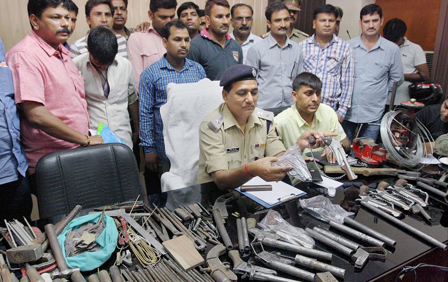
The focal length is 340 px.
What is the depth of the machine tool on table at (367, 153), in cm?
250.0
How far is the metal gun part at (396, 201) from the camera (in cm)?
191.3
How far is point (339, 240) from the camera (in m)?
1.529
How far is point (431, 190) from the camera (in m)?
2.061
